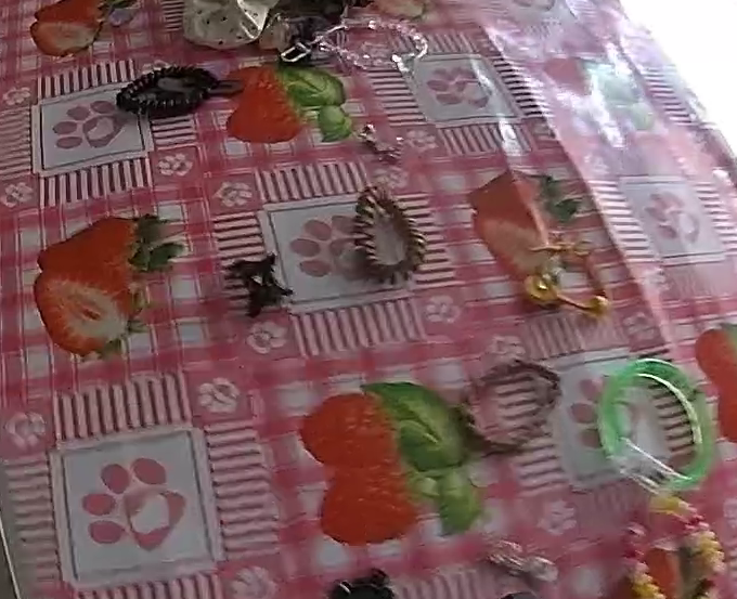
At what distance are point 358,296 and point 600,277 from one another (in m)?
0.16

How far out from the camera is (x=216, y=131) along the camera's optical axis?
40.6 centimetres

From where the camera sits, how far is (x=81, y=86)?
41.1 cm

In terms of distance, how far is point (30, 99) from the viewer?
1.314 feet

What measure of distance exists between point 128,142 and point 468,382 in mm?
247

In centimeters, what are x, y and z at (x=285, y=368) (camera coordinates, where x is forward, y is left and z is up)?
(33.4, 4.2, -3.5)

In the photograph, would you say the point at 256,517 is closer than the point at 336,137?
Yes

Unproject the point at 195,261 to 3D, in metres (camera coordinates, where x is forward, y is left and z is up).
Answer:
(0.356, 0.093, 0.021)

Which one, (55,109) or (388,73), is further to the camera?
(388,73)

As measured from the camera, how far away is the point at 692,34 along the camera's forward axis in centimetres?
174.9

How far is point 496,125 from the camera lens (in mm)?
453

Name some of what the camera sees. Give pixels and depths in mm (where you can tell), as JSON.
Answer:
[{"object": "strawberry-print tablecloth", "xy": [151, 356], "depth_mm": 323}, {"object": "brown coil bracelet", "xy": [389, 237]}, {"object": "braided brown bracelet", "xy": [514, 400]}, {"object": "dark hair clip", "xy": [167, 88], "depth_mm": 407}, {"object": "pastel bead bracelet", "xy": [673, 562]}, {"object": "green bangle", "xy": [655, 416]}]

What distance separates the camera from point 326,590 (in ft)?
0.93

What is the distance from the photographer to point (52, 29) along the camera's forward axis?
0.44 meters

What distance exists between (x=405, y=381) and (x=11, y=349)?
207 mm

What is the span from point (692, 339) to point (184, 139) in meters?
0.34

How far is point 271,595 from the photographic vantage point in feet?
0.91
